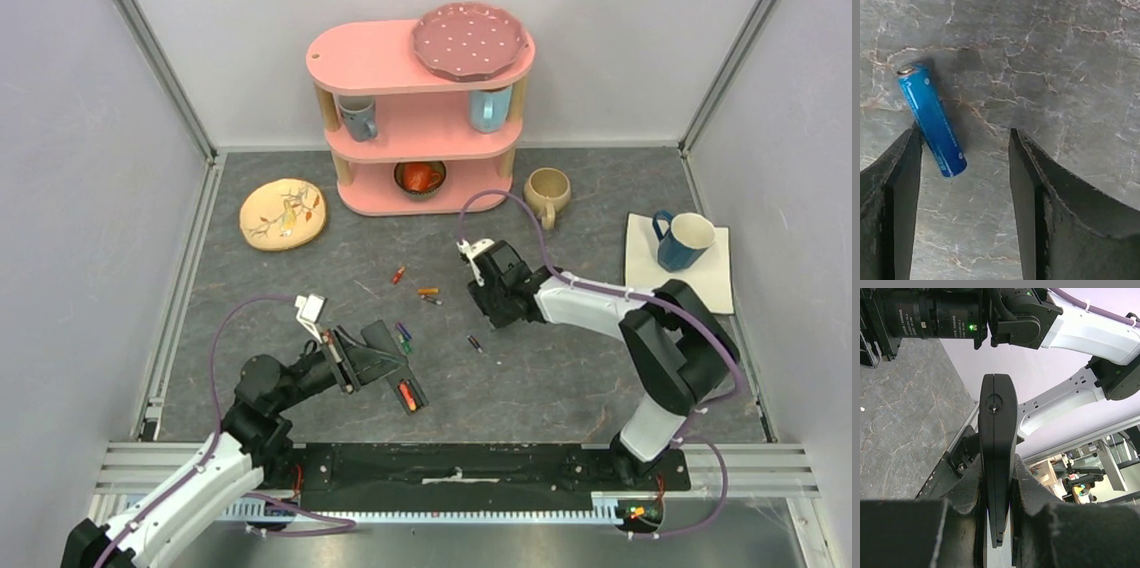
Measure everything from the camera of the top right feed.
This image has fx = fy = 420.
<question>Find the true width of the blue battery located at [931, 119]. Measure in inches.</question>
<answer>0.4 in</answer>
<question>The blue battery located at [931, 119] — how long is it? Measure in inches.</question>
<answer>1.7 in</answer>
